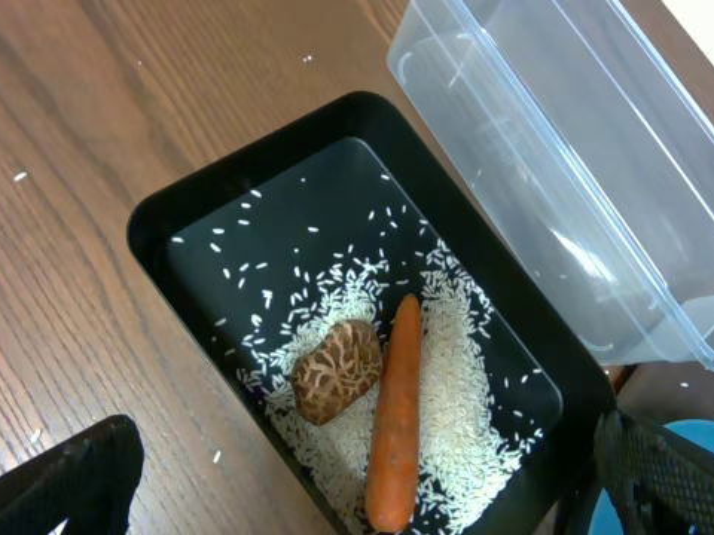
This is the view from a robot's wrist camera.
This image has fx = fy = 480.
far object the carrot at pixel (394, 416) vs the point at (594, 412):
point at (594, 412)
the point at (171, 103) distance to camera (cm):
32.2
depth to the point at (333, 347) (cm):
27.7
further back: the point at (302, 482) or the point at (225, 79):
point at (225, 79)
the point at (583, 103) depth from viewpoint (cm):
38.3
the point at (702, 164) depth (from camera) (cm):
32.9
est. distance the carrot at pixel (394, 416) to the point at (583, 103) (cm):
29.3
